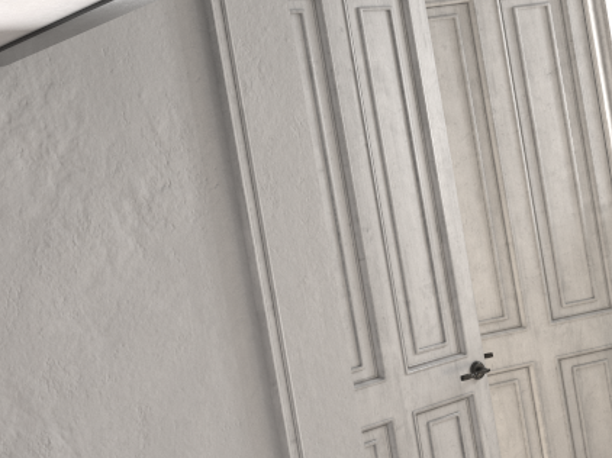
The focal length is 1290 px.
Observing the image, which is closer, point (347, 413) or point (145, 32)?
point (145, 32)

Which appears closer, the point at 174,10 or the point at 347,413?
the point at 174,10

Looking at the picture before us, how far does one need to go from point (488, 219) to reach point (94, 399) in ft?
7.97

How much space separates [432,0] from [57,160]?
2361 millimetres

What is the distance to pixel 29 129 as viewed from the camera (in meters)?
4.37

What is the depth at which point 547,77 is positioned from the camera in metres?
6.26

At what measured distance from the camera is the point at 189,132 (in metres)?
4.77

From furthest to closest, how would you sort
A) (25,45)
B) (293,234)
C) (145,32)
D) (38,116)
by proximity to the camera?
(293,234)
(145,32)
(38,116)
(25,45)

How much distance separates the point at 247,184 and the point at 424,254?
0.99 meters

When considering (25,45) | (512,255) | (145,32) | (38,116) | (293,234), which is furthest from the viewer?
(512,255)

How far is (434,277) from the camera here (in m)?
5.53

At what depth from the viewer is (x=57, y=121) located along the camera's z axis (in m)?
4.44

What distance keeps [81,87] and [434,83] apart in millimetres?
1748

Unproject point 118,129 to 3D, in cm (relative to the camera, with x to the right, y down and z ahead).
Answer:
(-66, -35, 459)

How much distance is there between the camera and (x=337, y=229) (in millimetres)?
5225

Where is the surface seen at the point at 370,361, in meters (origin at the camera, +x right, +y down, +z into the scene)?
(0.27, 0.55, 5.27)

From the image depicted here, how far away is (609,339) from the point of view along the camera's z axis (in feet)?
20.6

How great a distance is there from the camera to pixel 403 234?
5453mm

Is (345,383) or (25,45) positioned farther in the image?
(345,383)

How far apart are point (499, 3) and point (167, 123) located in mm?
2185

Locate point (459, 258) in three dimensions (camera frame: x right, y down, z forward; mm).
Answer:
(671, 131, 5615)

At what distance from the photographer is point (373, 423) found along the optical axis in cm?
522

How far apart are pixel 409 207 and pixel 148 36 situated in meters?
1.42
